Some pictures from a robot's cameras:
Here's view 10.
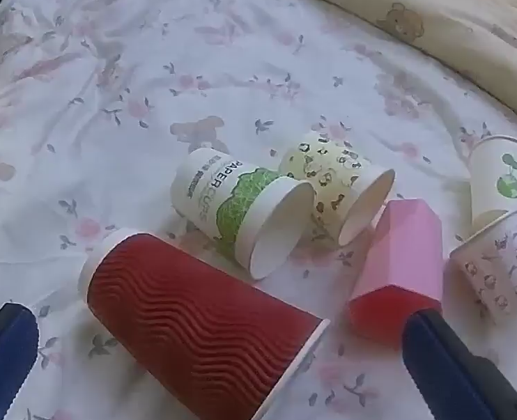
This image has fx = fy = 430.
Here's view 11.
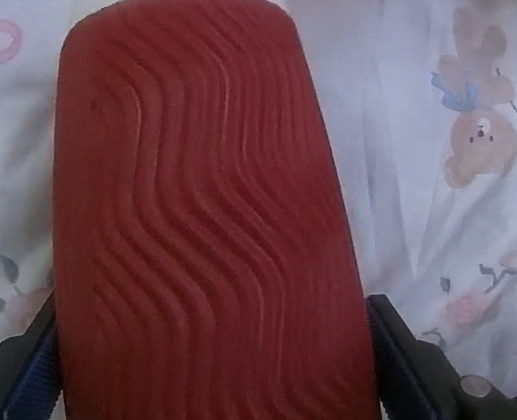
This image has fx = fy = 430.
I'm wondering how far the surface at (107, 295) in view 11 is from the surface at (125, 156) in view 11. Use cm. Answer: It comes to 2.4 cm.
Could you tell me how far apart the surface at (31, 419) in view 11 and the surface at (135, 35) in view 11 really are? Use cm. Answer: Around 8.0 cm, point to point.
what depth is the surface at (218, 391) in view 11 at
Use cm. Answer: About 6.4 cm.
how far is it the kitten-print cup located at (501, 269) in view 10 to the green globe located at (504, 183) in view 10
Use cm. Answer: Roughly 9.2 cm in a straight line.
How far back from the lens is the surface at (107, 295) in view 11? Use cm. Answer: About 6.9 cm.
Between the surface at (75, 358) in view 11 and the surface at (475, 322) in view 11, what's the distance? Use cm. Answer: About 16.9 cm apart.
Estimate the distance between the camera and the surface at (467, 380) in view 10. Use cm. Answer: The surface at (467, 380) in view 10 sits about 8.1 cm away.
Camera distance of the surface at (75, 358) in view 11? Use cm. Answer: About 7.4 cm from the camera.
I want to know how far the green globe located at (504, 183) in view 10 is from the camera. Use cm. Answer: Approximately 33.2 cm.
